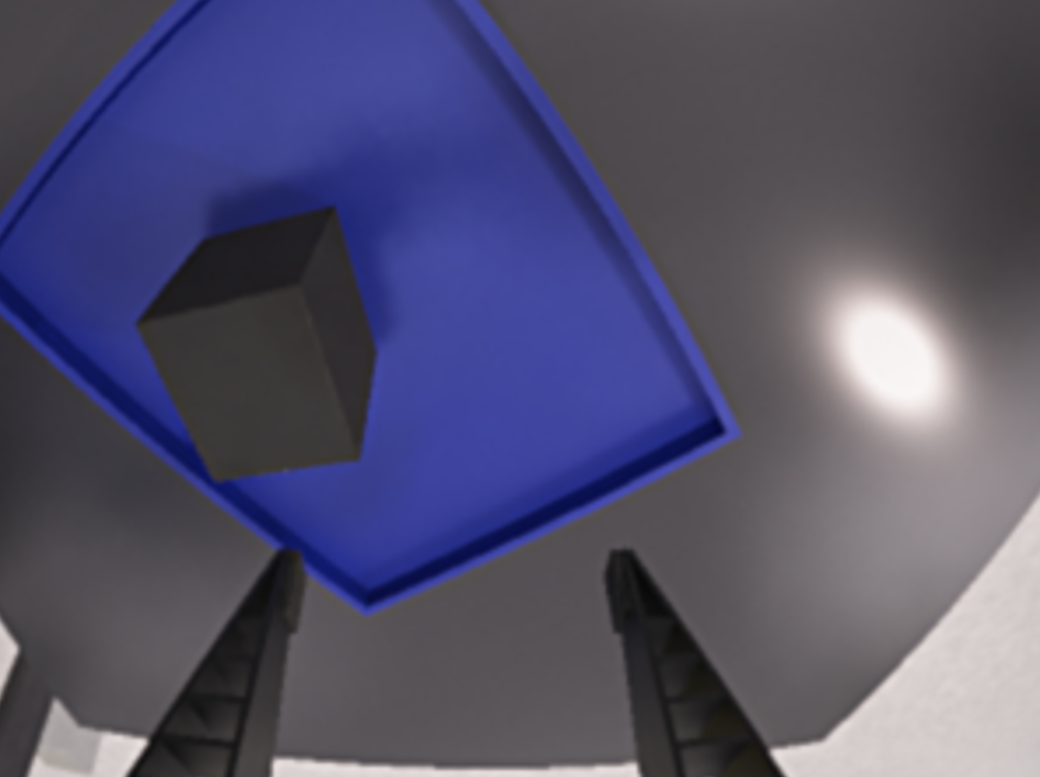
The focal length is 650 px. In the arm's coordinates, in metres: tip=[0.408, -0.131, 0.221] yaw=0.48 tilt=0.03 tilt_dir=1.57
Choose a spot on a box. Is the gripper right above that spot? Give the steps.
Box: at (267, 348)
Spot straight below the gripper: (451, 302)
Gap right in the picture ≈ -0.054 m
Gap up in the picture ≈ 0.022 m, after correcting for the viewing angle (in raw pixels, the point is below the landing spot)
Picture right, in the arm's axes = (cos(yaw), sin(yaw)) = (cos(0.48), sin(0.48)) = (0.887, 0.462)
Picture up, in the arm's axes = (-sin(yaw), cos(yaw)) = (-0.462, 0.887)
Move = gap right × picture right + gap up × picture up = -0.054 × (0.887, 0.462) + 0.022 × (-0.462, 0.887) = (-0.058, -0.005) m
Target = tip + move = (0.408, -0.131) + (-0.058, -0.005) = (0.350, -0.136) m
Distance to move = √((-0.058)² + (-0.005)²) = 0.058 m
Lined up (within 0.02 m)? 0.058 ≥ 0.02, so no
